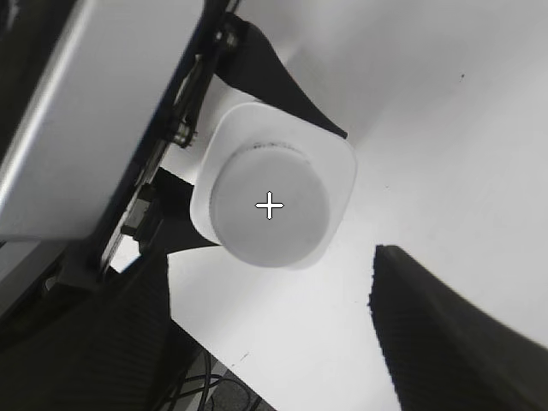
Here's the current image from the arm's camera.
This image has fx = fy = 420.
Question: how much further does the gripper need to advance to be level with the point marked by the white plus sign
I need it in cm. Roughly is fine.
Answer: 3 centimeters

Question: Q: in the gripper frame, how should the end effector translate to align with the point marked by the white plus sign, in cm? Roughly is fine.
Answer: 0 centimeters left, 1 centimeter up

